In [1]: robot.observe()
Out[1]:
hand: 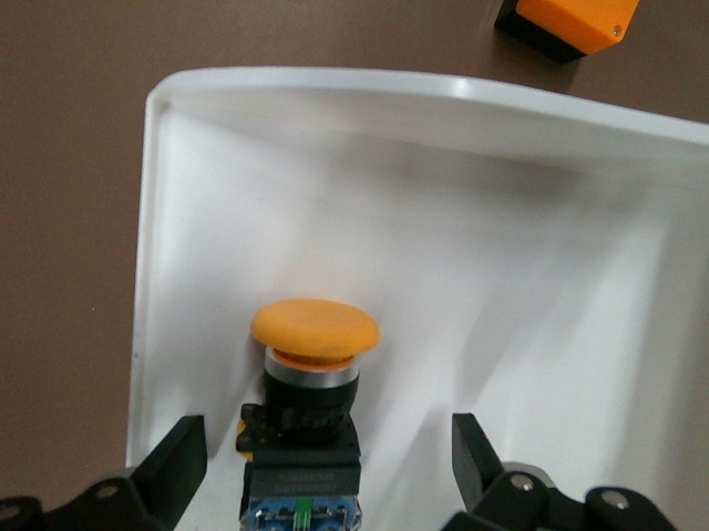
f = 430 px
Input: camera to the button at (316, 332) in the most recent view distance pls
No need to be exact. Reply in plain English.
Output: 125 mm or so.
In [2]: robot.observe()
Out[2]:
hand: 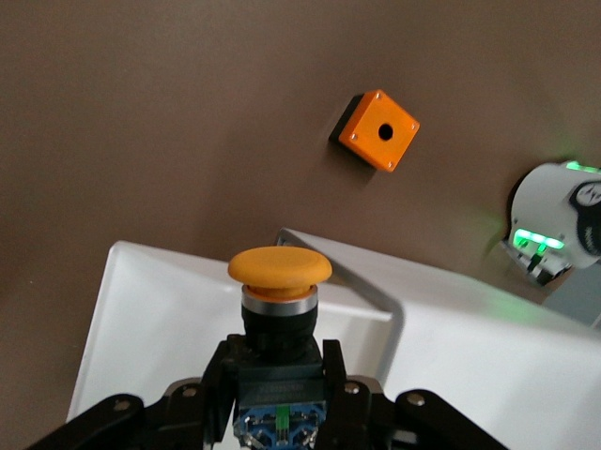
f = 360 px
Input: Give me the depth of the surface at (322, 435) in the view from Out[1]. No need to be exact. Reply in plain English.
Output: 129 mm, roughly.
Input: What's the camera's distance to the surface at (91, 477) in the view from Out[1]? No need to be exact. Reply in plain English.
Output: Around 357 mm.
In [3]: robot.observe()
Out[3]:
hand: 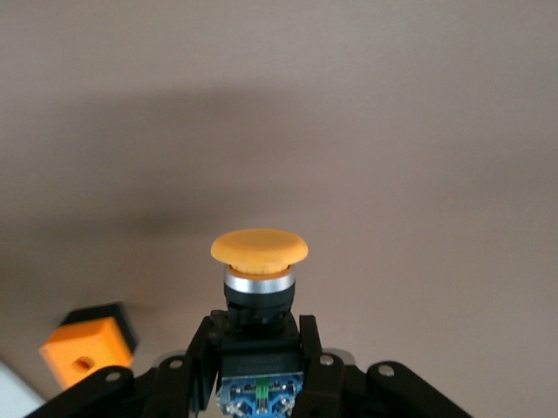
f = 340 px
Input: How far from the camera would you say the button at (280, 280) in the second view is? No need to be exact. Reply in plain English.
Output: The button at (280, 280) in the second view sits about 131 mm away.
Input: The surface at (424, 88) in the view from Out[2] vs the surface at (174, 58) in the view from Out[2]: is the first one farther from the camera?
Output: Yes.
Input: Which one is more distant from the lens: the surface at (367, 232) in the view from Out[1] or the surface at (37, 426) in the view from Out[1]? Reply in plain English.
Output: The surface at (37, 426) in the view from Out[1] is farther.
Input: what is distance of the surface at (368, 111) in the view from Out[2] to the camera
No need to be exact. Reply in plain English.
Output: Estimated at 442 mm.
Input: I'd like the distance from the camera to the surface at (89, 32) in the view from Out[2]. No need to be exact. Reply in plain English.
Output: I'd say 381 mm.
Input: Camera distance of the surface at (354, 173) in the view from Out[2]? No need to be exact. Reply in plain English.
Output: It's about 524 mm away.
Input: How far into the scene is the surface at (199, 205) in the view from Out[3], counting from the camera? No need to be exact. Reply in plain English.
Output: Close to 404 mm.
